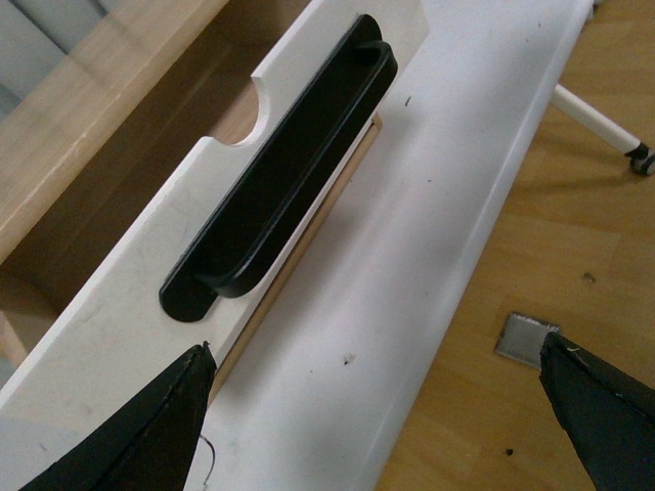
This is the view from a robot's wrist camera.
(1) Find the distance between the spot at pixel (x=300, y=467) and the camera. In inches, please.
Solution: about 11.3 inches
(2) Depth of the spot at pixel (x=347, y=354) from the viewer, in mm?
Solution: about 317 millimeters
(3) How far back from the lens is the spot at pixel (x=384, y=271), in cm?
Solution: about 34.2 centimeters
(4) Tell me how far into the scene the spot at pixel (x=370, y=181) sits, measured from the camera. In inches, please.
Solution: about 16.1 inches
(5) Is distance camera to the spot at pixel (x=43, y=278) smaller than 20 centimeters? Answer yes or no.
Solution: no
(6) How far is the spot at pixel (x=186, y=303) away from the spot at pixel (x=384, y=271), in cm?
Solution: about 18.9 centimeters
